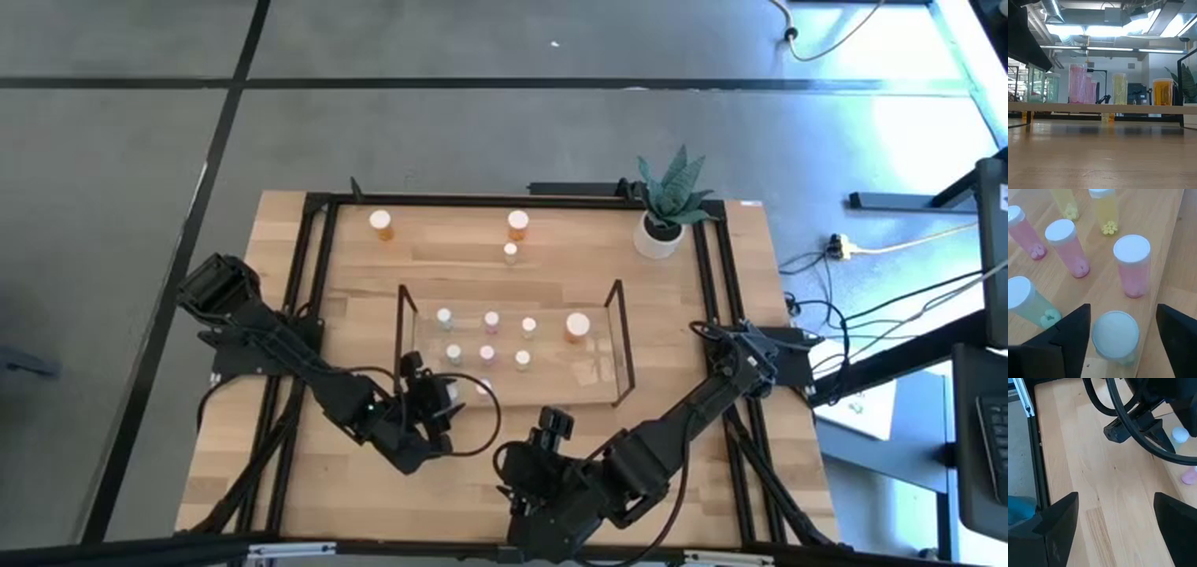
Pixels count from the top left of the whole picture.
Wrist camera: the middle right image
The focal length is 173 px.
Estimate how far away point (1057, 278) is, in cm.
19.9
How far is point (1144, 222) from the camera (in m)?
0.22
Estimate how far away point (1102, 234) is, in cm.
22.3
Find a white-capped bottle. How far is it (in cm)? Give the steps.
Pixel: (1116, 334)
Edges: (1112, 360), (1118, 310)
Size in the image = sqrt((1118 - 1112)^2 + (360 - 310)^2) = 50 px
Physical size: about 2.7 cm
Depth = focal length * physical size / size in the image = 173 * 2.7 / 50 = 9.3 cm
